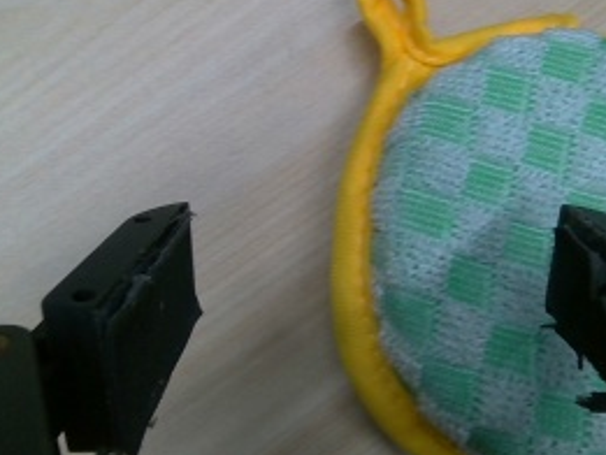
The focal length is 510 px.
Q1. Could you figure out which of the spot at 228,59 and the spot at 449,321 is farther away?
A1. The spot at 228,59 is further.

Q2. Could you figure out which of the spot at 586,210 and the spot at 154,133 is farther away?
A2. The spot at 154,133 is further.

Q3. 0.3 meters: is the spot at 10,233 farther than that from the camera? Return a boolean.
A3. False

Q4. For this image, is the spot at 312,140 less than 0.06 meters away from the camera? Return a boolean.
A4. False

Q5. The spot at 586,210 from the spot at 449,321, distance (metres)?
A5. I get 0.043 meters.

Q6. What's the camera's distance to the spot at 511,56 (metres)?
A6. Estimated at 0.124 meters.

